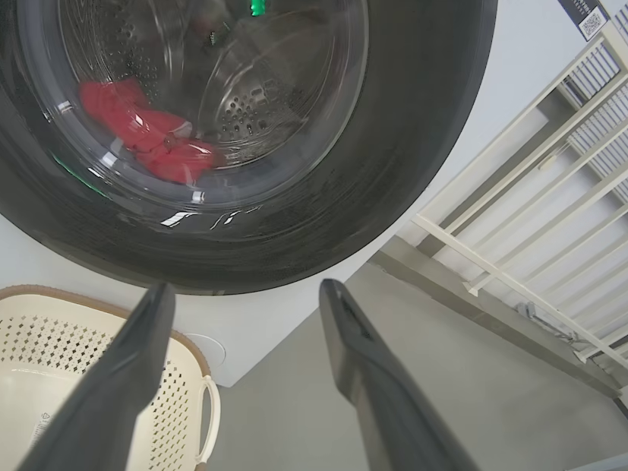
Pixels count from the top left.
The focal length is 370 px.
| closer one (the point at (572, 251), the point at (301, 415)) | the point at (301, 415) |
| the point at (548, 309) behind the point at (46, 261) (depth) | 182 cm |
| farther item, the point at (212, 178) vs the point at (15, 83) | the point at (212, 178) |
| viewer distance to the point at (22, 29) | 29 cm |
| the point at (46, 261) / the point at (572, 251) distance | 221 cm |
